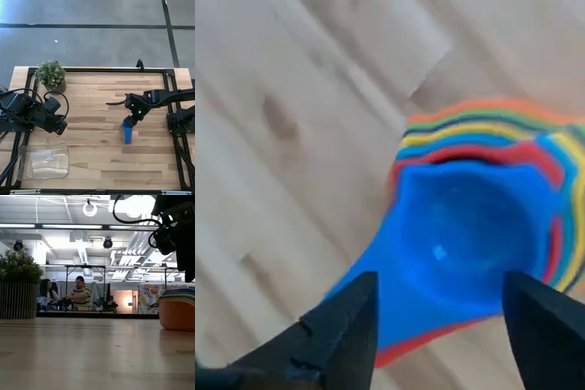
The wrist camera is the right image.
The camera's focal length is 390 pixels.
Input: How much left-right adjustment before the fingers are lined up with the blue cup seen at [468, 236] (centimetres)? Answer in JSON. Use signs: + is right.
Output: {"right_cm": 1.0}
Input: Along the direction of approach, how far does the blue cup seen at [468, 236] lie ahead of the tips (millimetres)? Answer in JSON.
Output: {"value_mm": 35}
